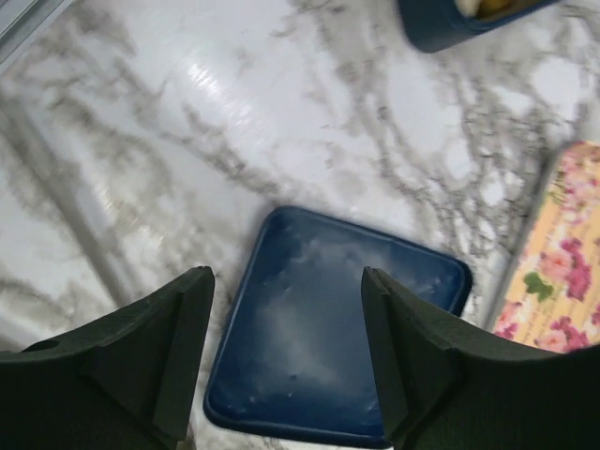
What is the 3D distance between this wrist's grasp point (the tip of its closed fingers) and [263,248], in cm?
12.1

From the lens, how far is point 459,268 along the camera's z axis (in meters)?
0.310

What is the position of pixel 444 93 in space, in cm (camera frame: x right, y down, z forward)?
(10.6, -10.2, 27.3)

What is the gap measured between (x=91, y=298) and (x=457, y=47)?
1.041ft

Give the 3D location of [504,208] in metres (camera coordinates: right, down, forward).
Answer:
(0.171, -0.018, 0.309)

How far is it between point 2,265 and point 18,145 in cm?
7.9

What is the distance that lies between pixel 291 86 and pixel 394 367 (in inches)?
7.91

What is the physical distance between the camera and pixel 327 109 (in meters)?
0.258

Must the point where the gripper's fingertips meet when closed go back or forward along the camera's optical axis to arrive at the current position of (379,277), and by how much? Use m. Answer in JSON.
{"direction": "back", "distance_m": 0.020}

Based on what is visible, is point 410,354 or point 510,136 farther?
point 510,136

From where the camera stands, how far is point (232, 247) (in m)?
0.266

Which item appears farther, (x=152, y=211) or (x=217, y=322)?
(x=217, y=322)

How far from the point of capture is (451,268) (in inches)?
12.15

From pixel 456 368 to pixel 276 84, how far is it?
0.734ft

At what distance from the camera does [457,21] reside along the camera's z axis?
0.683 ft

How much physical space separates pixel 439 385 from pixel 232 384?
24.9 cm

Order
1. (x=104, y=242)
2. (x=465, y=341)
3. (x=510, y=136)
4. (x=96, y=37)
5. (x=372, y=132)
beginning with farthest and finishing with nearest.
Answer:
(x=510, y=136) → (x=372, y=132) → (x=104, y=242) → (x=96, y=37) → (x=465, y=341)

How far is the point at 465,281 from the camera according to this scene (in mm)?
313

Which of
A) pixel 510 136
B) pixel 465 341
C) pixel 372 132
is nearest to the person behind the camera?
pixel 465 341

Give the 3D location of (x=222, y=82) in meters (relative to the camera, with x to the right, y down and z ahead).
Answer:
(-0.052, -0.095, 0.239)

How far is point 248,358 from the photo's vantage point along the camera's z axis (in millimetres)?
286

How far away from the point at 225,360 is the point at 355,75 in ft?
0.757

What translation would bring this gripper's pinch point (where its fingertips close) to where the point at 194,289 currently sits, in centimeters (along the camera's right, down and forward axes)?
(-3.1, 0.2, -2.2)

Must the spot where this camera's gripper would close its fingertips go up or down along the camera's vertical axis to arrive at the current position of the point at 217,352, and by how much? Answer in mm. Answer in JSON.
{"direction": "down", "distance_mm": 74}

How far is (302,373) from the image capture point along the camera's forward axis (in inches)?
11.83

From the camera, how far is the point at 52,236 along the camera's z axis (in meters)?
0.238
